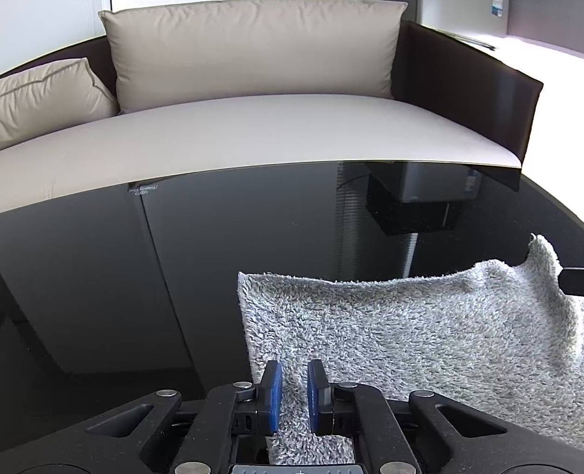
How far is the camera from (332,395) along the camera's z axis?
103 millimetres

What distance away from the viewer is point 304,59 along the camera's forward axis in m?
0.98

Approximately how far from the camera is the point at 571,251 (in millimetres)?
278

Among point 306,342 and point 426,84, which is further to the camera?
point 426,84

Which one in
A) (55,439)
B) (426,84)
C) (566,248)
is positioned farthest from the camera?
(426,84)

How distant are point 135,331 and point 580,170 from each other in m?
1.50

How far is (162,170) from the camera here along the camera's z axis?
0.54 m

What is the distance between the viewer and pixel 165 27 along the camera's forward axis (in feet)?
2.86

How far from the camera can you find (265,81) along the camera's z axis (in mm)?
1002

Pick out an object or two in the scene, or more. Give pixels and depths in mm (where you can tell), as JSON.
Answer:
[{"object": "grey fluffy towel", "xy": [430, 324], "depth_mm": 199}, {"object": "beige sofa", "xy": [266, 133], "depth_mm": 669}, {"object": "black glass table", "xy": [102, 286]}]

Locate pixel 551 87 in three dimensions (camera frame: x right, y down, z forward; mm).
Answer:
(1039, -666, 1034)

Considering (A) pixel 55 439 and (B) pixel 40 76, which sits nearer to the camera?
(A) pixel 55 439

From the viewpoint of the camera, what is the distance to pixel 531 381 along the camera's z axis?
0.517ft

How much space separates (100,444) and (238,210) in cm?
27.7

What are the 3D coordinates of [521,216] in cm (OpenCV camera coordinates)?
(25.5, -3.2, 33.0)

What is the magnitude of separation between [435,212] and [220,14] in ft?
3.08

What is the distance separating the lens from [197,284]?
238 millimetres

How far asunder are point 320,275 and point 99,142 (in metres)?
0.70
